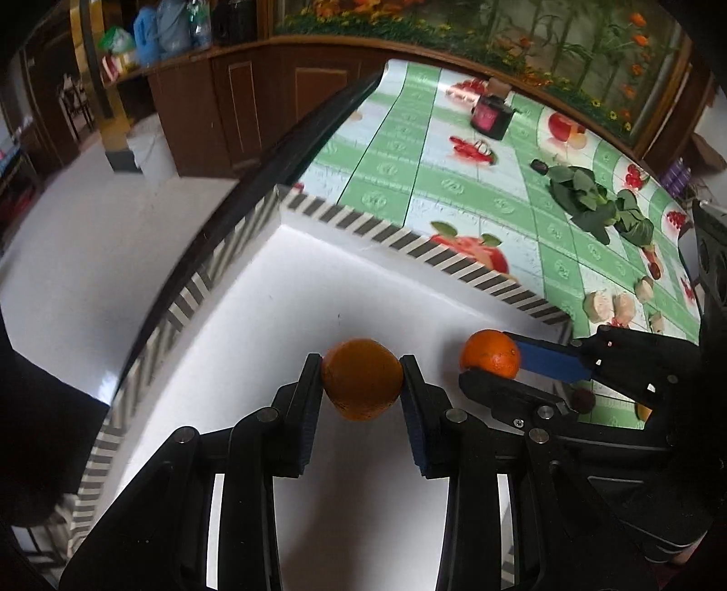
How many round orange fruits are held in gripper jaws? Two round orange fruits are held in gripper jaws.
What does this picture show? It shows black grippers holding orange fruits above a white tray, beside a table covered with a fruit-patterned cloth.
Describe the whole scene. Two black grippers each hold a round orange fruit over a white tray with a striped rim. The tray is at a table with a green and white fruit-patterned tablecloth, where green leaves and other small items lie. Behind it are a pale floor, wooden cabinets and a wood-framed panel with orange flowers and greenery.
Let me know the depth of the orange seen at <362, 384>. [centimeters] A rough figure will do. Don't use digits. ten centimetres
